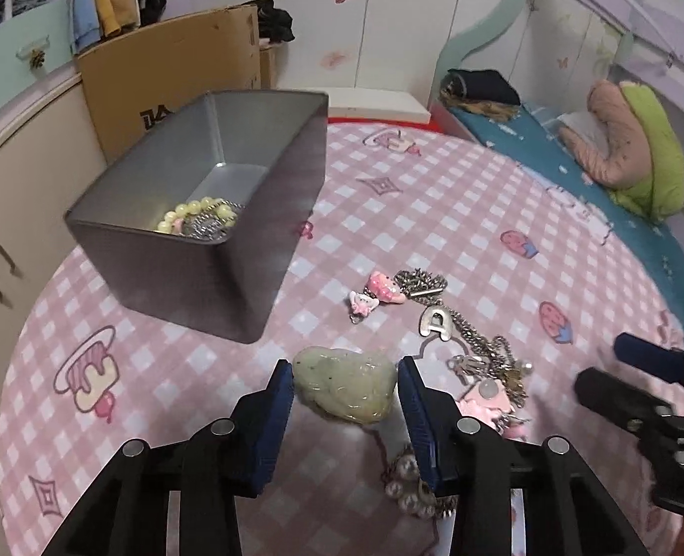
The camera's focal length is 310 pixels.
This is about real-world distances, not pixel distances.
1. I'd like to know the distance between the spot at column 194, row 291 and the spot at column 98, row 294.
10.1 cm
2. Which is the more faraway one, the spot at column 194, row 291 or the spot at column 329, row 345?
the spot at column 329, row 345
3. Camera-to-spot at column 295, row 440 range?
11.5 cm
